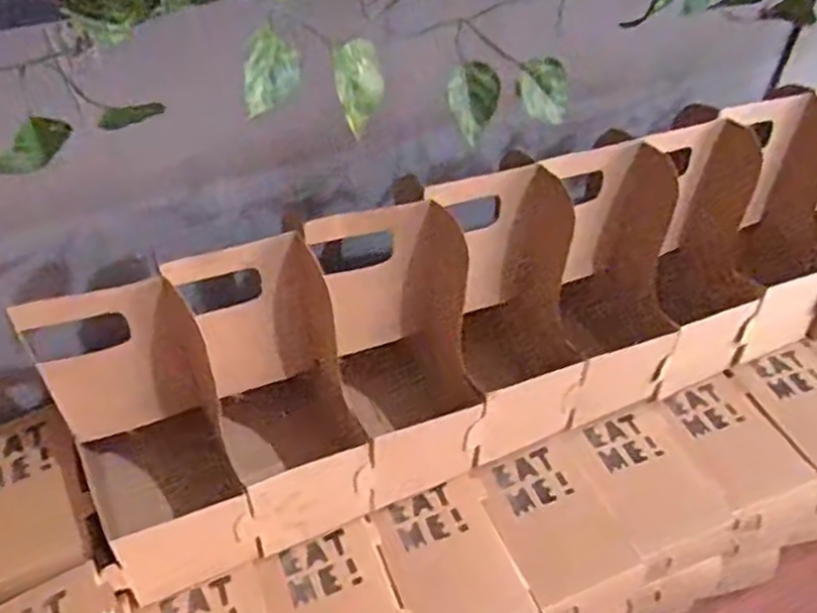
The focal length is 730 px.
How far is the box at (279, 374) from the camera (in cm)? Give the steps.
Opposite edges: (229, 247), (334, 529)
Real size ≈ 22.3 cm
Size in pixels = √((334 - 229)² + (529 - 247)²) = 301 px
Depth = focal length × real size / size in pixels = 730 × 22.3 / 301 = 54.1 cm
